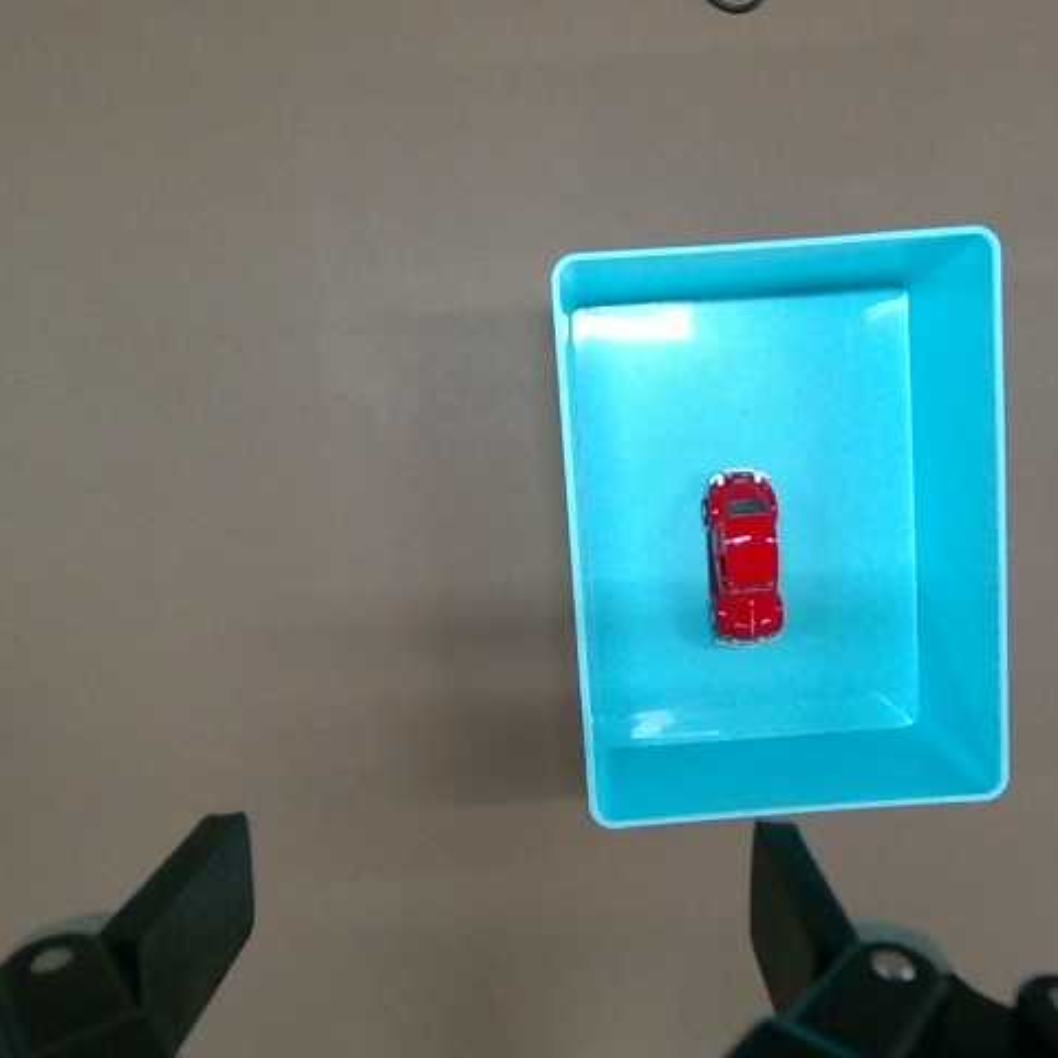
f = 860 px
In reality, the toy is 42 mm wide.
The maximum extent of the toy is roughly 109 mm.
The image puts the toy at a depth of 532 mm.
